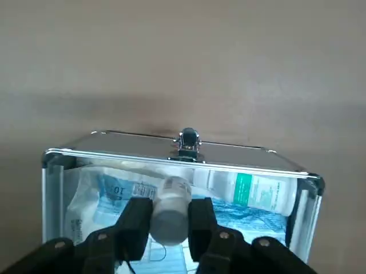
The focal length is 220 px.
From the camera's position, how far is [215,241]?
9.5cm

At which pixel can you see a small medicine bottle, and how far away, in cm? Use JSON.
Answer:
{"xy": [171, 200], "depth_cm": 13.4}

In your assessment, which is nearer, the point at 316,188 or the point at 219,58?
the point at 316,188

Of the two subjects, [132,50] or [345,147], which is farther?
[345,147]

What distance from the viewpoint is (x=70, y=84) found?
0.30 meters

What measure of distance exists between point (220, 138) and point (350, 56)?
0.20 metres

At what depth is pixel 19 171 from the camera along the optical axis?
0.32 m

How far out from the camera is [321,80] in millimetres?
297

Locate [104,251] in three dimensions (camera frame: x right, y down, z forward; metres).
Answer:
(-0.032, 0.045, 0.087)

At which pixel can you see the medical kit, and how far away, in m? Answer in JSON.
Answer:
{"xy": [171, 158], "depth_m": 0.198}

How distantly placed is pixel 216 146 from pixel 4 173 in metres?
0.30

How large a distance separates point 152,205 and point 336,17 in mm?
329

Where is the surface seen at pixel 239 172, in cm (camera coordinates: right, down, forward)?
(5.3, 3.2, 21.2)

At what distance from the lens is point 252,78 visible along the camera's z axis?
11.65 inches

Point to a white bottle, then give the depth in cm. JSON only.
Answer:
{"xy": [257, 191], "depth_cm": 21.3}

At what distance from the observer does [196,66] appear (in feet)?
0.96

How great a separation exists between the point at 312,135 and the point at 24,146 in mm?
407

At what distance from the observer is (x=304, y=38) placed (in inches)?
11.35

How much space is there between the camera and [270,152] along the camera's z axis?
293 millimetres

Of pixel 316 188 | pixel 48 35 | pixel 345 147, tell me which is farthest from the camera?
pixel 345 147
